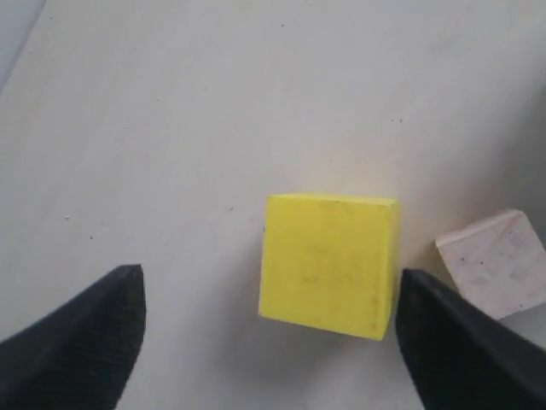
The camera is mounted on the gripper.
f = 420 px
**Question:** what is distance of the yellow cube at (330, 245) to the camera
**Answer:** That's 189 millimeters.

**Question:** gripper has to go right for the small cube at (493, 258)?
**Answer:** Yes

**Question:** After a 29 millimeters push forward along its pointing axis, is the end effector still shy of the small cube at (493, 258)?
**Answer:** Yes

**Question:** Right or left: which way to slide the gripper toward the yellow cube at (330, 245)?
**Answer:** Pretty sure it's right.

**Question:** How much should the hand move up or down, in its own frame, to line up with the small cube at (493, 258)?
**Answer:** Shift 24 millimeters down.

